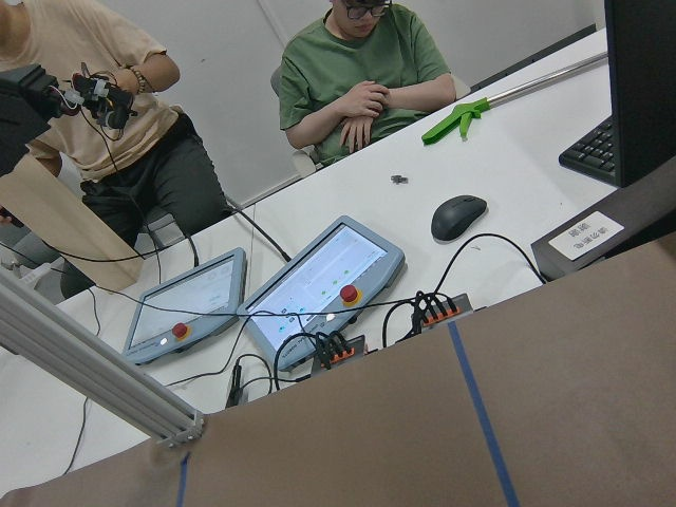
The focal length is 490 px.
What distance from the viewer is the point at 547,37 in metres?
2.31

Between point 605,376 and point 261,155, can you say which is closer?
point 605,376

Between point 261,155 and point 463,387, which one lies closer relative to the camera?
point 463,387

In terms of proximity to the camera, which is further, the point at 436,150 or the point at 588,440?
the point at 436,150

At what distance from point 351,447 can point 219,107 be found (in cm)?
209.2

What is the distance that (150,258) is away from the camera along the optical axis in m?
1.34

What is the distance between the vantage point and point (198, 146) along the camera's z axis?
1.61m

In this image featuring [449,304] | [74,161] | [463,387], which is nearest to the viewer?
[463,387]

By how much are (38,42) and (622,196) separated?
5.029ft

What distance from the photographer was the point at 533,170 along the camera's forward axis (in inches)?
34.45

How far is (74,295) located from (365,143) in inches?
39.10

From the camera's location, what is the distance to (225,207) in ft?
4.75

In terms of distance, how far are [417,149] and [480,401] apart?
0.69 m

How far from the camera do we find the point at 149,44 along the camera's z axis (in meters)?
1.50

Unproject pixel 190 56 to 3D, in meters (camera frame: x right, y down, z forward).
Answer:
(-0.664, -0.873, 2.180)

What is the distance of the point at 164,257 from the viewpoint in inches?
51.65

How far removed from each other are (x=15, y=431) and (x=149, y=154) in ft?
2.81

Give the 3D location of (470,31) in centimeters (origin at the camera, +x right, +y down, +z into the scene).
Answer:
(60.6, -102.0, 225.4)

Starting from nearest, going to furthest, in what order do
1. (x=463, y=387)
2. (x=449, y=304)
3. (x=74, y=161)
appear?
(x=463, y=387) < (x=449, y=304) < (x=74, y=161)

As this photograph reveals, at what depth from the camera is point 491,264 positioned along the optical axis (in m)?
0.78

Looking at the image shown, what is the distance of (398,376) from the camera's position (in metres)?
0.59

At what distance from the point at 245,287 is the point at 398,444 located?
591 millimetres

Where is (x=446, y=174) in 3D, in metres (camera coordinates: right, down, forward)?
(0.215, -0.155, 0.983)
